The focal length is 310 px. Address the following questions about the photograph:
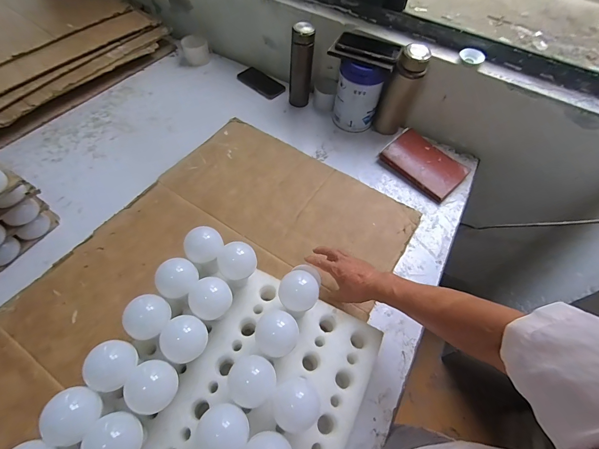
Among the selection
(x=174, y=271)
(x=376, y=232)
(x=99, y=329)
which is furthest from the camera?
(x=376, y=232)

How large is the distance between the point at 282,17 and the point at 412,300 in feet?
2.91

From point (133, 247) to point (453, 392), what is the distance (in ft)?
4.20

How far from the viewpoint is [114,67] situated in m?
0.98

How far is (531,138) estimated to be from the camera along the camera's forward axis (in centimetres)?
82.0

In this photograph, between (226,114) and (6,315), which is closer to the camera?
(6,315)

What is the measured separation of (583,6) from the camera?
42.21 inches

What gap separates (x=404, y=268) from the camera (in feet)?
2.35

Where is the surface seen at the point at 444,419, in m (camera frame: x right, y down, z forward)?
(0.562, 0.755, 1.217)

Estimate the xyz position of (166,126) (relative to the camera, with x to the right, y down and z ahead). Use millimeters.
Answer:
(-391, -288, 928)

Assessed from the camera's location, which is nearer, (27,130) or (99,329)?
(99,329)

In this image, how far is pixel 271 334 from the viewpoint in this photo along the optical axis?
1.525 ft

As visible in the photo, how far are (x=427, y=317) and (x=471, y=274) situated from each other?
974 mm

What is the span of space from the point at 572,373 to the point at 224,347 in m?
0.45

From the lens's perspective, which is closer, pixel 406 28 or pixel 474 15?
pixel 406 28

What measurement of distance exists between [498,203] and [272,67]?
0.84 m

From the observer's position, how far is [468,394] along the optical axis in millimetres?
1222

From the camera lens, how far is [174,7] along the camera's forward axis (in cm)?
111.8

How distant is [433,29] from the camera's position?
0.81m

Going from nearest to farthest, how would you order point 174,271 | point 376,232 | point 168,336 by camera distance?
point 168,336, point 174,271, point 376,232

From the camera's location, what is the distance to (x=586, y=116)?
0.72 meters

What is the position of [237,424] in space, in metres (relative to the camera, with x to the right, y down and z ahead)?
(-0.081, 0.258, 0.406)

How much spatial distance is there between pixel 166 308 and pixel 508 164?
94.2cm
